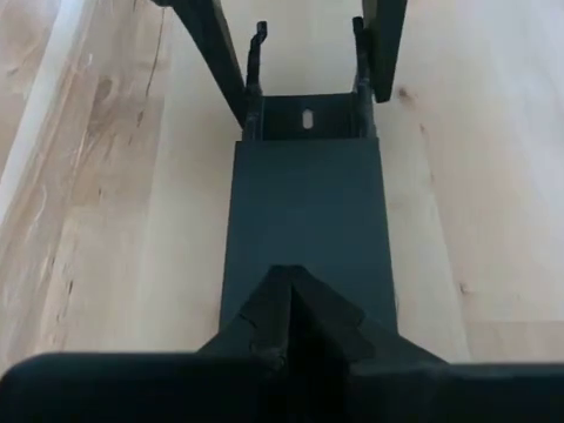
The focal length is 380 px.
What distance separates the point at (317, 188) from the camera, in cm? The depth is 12.2 centimeters.
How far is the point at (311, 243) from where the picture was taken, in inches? 4.5 inches or so.
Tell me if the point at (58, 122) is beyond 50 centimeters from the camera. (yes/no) No.
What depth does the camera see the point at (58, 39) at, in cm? Roughly 23.7 centimeters from the viewpoint.
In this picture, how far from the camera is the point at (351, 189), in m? 0.122 meters, roughly.
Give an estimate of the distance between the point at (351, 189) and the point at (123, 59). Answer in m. 0.179 meters
